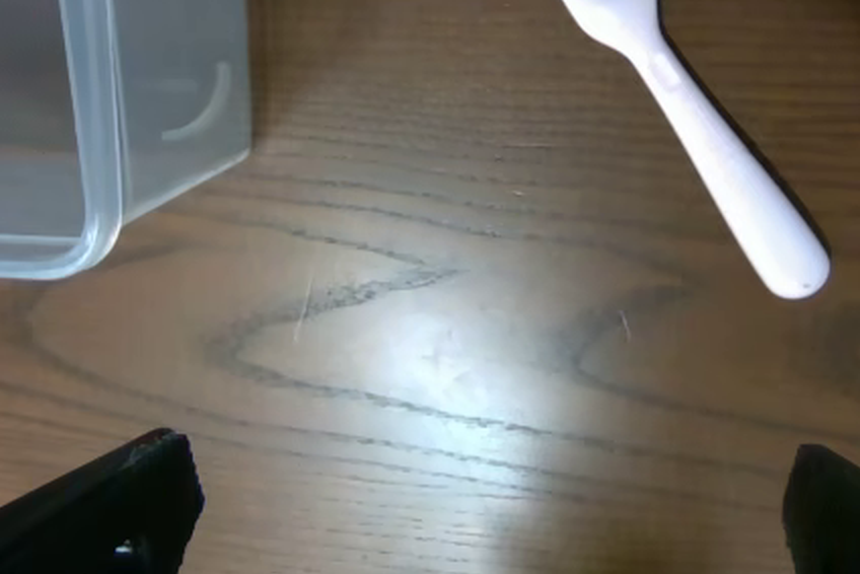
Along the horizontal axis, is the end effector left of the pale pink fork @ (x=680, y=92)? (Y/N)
Y.

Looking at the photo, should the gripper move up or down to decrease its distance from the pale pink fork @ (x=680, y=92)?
Up.

